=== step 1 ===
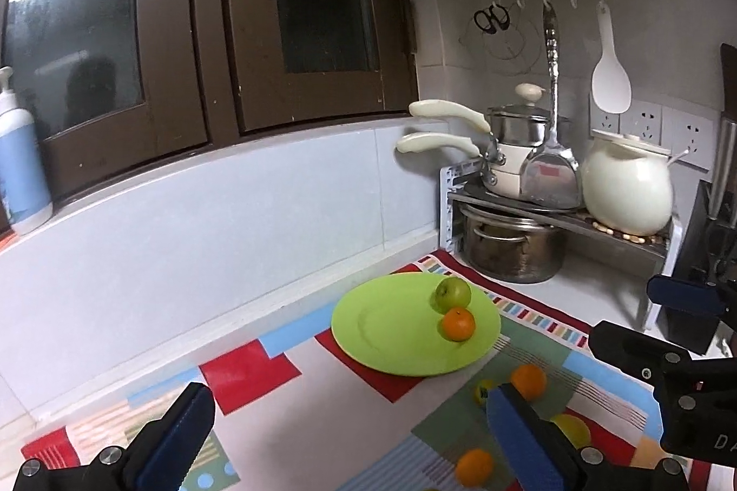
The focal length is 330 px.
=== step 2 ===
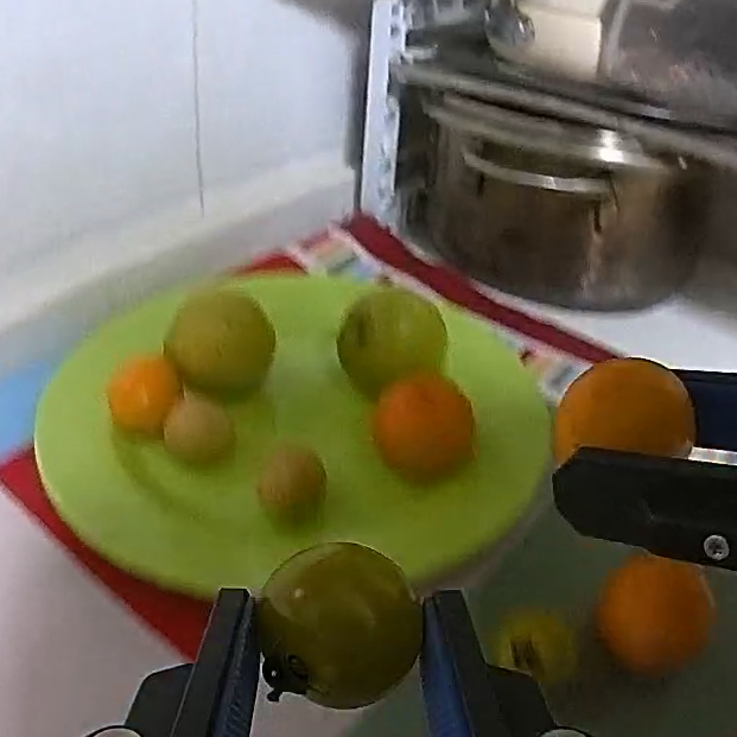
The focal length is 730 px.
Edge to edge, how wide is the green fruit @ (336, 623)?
27 mm
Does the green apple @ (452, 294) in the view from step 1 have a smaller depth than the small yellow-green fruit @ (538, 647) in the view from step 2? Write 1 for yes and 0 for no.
0
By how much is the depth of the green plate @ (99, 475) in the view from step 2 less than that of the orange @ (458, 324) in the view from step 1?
107 mm
